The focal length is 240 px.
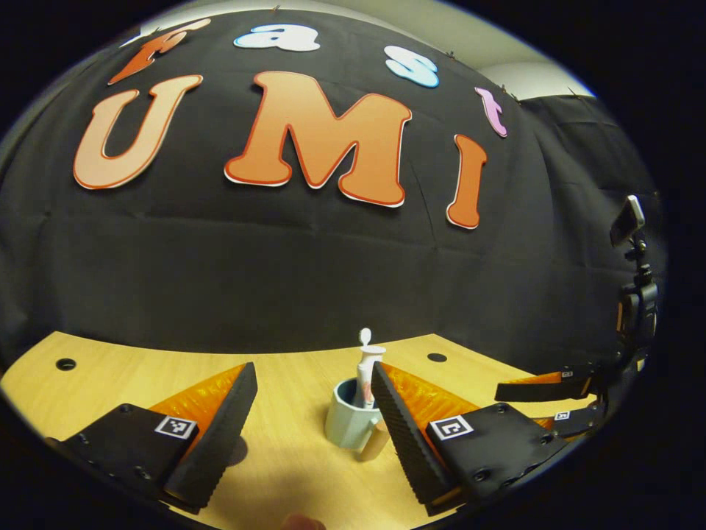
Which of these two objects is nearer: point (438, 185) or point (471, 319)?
point (438, 185)

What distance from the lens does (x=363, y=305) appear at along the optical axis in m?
0.558

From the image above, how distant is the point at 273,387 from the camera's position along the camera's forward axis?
14.79 inches

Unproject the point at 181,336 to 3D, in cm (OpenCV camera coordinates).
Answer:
(-34.9, 16.9, 37.0)

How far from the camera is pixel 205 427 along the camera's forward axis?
60mm

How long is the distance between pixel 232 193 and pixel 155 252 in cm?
19.5

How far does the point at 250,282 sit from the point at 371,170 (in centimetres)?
36.6

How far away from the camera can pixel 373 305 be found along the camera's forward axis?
1.876ft

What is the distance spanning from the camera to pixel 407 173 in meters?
0.523

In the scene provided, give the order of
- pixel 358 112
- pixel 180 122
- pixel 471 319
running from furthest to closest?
pixel 471 319
pixel 358 112
pixel 180 122

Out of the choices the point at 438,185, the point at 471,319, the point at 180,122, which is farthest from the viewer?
the point at 471,319

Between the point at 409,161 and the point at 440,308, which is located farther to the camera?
the point at 440,308

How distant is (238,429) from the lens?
8.4 cm

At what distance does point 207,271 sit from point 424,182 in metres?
0.551

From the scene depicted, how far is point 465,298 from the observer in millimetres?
743

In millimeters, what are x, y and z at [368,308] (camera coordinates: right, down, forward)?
(39, 119, 566)

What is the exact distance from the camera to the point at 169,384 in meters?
0.275

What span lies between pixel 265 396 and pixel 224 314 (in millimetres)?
201

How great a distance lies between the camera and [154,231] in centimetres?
31.1

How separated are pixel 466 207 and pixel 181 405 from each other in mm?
770

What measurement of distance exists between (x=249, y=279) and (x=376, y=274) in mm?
284

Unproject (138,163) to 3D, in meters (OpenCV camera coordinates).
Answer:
(-0.386, -0.224, 0.259)

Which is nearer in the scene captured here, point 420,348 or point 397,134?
point 397,134
